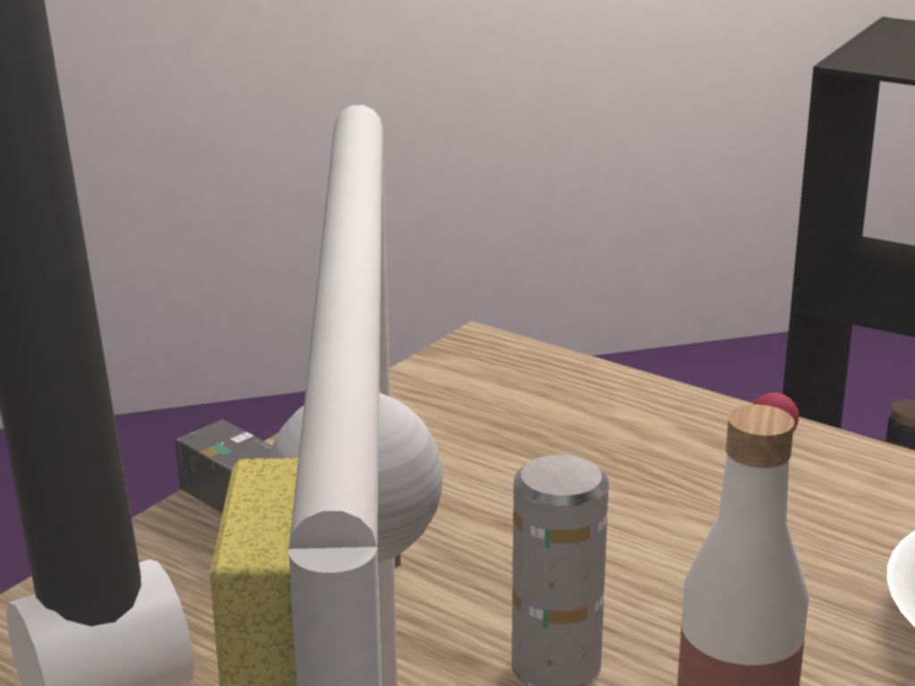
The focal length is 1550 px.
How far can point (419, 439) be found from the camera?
0.57 m

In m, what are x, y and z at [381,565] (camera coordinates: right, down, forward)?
(-0.040, 0.116, 0.803)

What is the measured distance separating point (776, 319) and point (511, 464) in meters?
2.39

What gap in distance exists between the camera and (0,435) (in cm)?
303.3

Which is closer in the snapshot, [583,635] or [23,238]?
[23,238]

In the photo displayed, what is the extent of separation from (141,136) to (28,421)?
2250 mm

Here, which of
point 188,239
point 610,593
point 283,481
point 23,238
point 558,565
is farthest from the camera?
point 188,239

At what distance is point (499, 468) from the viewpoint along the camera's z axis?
113.7 centimetres

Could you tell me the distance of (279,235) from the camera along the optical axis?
9.980 feet

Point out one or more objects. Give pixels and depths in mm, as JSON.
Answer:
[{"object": "bottle", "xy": [747, 567], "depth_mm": 724}]

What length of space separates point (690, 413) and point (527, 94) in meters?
1.92

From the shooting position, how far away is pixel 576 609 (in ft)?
2.85

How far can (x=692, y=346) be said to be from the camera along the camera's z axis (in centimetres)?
338.4

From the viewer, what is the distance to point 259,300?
10.132 ft

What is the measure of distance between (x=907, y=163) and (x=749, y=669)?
2797 millimetres

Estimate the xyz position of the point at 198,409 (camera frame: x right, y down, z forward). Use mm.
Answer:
(-522, 134, 3127)

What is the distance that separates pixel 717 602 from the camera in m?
0.73

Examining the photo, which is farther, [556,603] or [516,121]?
[516,121]
